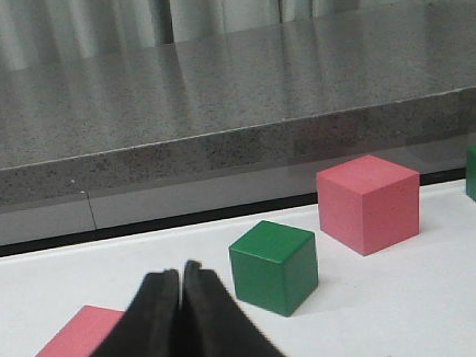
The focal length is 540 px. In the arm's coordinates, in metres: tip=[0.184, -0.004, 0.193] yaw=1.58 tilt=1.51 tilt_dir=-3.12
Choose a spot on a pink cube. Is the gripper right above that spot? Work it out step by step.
Pink cube: pixel (367, 194)
Spot straight below the gripper: below the image
Gap right in the image ≈ 0.141 m
Gap up in the image ≈ 0.302 m
Image right, in the arm's axes = (cos(yaw), sin(yaw)) = (cos(1.58), sin(1.58)) = (-0.009, 1.000)
Image up, in the arm's axes = (-sin(yaw), cos(yaw)) = (-1.000, -0.009)
Move = gap right × image right + gap up × image up = 0.141 × (-0.009, 1.000) + 0.302 × (-1.000, -0.009) = (-0.303, 0.138) m
Goal = tip + move = (0.184, -0.004) + (-0.303, 0.138) = (-0.119, 0.134) m
Length of the move = √((-0.303)² + 0.138²) = 0.333 m
Lined up (within 0.02 m)? 0.333 ≥ 0.02, so no
